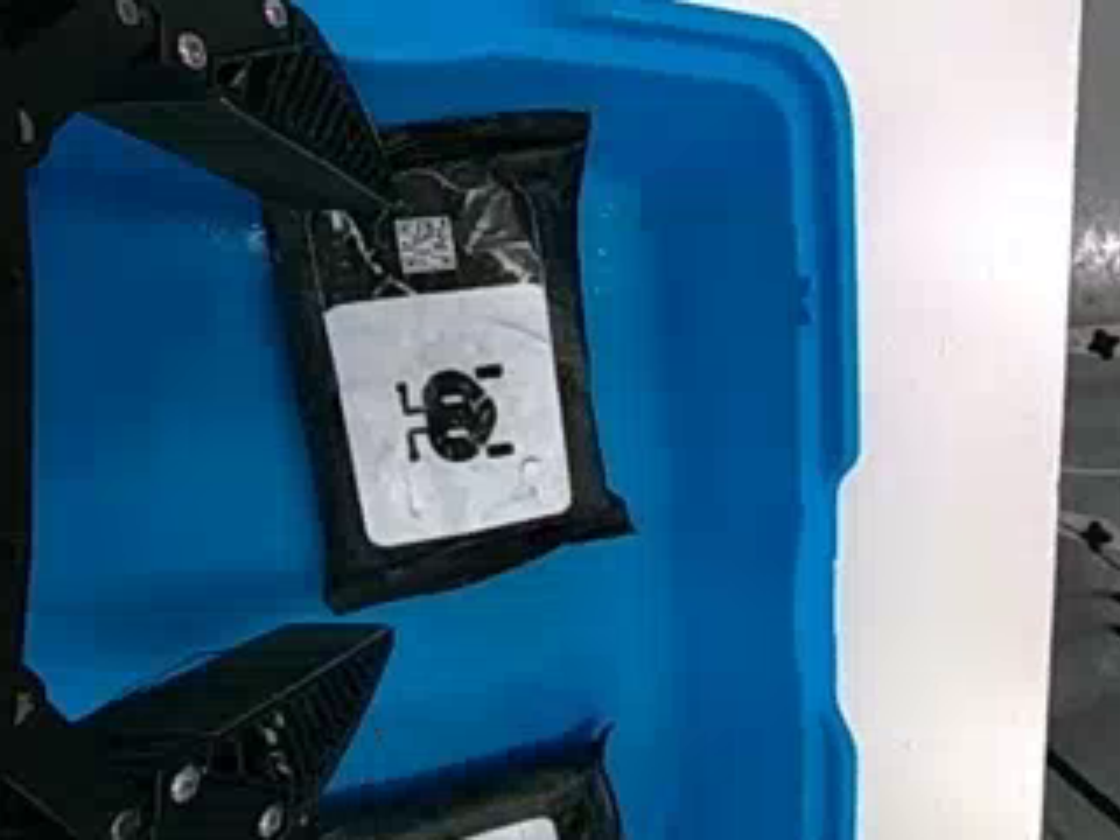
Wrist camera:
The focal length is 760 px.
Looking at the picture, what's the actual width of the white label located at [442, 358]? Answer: It's about 5.7 centimeters across.
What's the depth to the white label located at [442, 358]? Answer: Looks like 20.5 centimeters.
